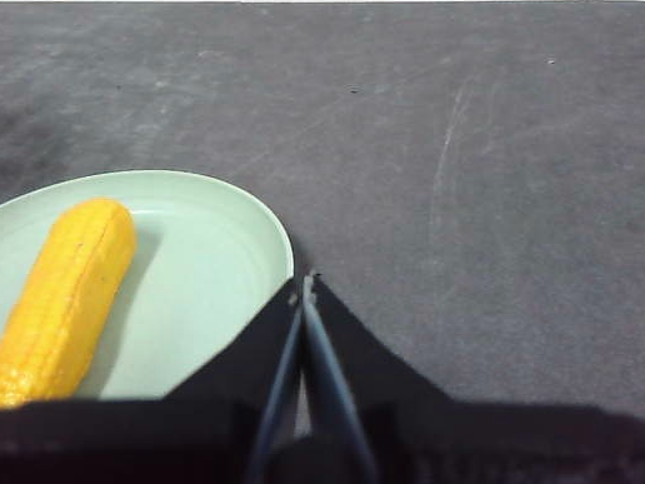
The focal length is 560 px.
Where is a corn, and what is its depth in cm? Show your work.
Pixel: (41, 358)
Edge pixels: (22, 291), (103, 326)
Apparent size = √((103 - 22)² + (326 - 291)²) = 88 px
Physical size ≈ 3.9 cm
Depth = focal length × physical size / apparent size = 560 × 3.9 / 88 = 24.8 cm
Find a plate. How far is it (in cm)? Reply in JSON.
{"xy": [214, 255], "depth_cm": 32.1}
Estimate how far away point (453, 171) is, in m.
0.395
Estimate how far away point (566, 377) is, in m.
0.251
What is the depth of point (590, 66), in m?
0.535
